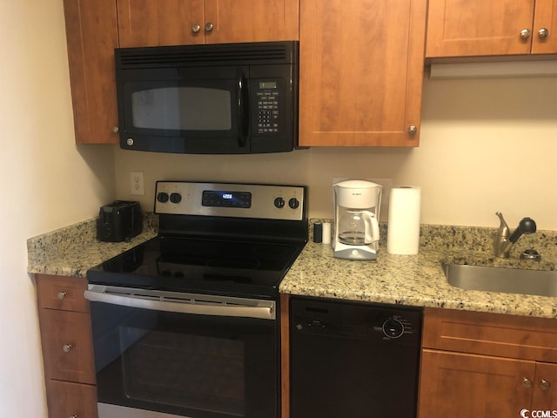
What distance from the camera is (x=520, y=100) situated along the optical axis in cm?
182

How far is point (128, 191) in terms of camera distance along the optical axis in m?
2.29

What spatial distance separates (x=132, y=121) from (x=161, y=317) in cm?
79

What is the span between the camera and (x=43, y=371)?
1856 mm

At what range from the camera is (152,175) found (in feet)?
7.38

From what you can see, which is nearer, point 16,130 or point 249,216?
point 16,130

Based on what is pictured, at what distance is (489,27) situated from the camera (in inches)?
60.3

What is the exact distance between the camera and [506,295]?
144 cm

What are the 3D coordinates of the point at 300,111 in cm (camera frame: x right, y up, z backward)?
(8, 37, -173)

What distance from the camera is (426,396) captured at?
1496 millimetres

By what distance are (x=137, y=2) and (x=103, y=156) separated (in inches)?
29.0

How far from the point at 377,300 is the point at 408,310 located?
109mm

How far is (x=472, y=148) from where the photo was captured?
190 cm

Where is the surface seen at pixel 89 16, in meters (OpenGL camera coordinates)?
(-0.76, 0.77, -1.84)

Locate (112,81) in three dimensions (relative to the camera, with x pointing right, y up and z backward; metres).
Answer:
(-0.68, 0.52, -1.88)

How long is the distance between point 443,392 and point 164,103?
1447 millimetres

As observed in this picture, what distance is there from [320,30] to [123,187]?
1.25 meters

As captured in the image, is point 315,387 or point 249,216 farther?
point 249,216

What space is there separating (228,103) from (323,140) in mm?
385

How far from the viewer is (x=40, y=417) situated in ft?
6.08
